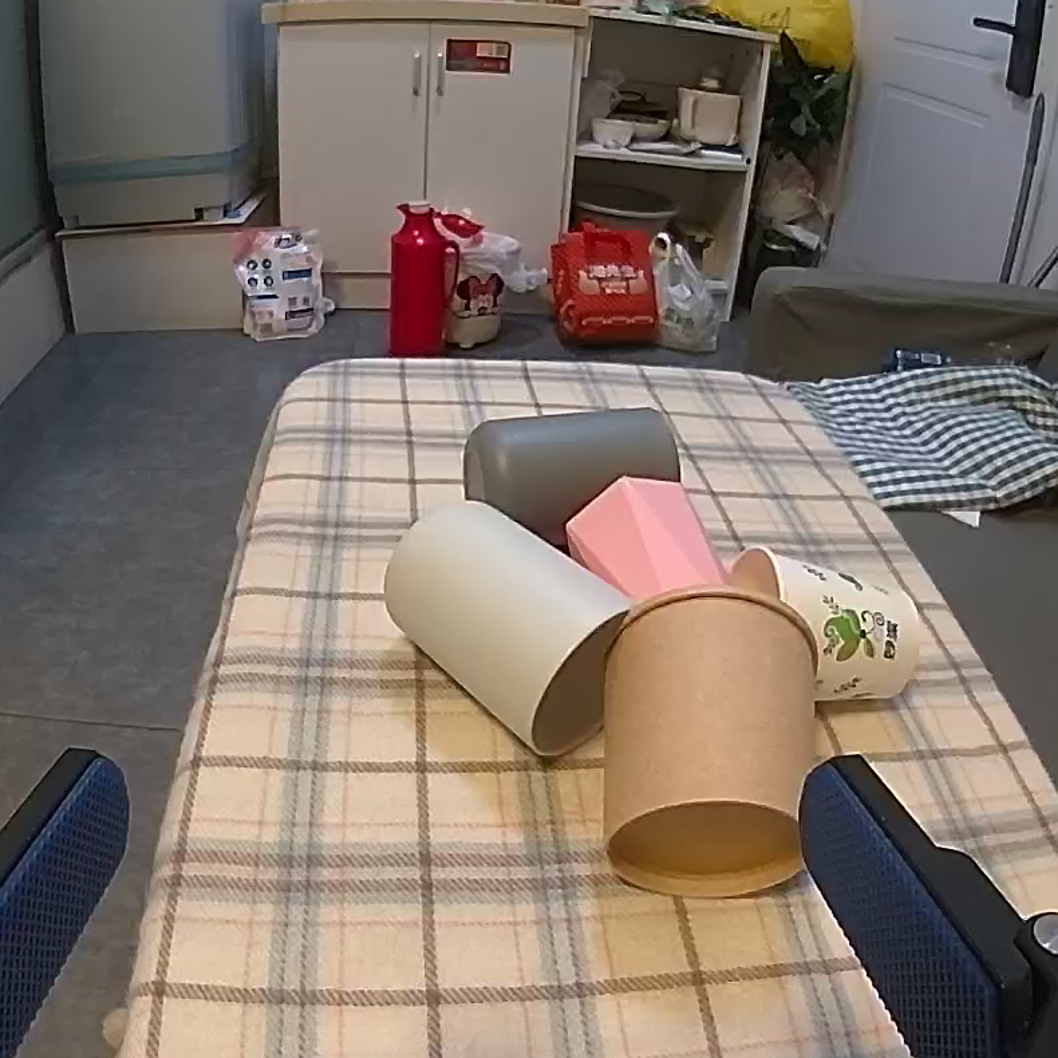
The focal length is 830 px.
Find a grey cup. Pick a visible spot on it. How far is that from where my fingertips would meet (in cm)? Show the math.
Where the fingertips would meet: at (460, 739), depth: about 13.1 cm
Grey cup: at (573, 461), depth: about 41.6 cm
Forward = object depth - fingertip depth = 41.6 - 13.1 = 28.5 cm
Right of the fingertips: about 5.7 cm
Down from the fingertips: about -6.7 cm
Distance = sqrt(forward^2 + right^2 + down^2) = sqrt(28.5^2 + 5.7^2 + (-6.7)^2) = 29.8 cm
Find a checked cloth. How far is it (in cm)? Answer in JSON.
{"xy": [989, 434], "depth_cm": 91.0}
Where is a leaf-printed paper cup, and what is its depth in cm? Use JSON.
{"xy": [855, 635], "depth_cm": 32.4}
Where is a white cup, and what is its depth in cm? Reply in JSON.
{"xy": [506, 622], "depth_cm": 31.1}
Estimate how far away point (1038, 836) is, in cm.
28.7
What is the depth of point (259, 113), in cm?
185.2
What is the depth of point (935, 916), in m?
0.07
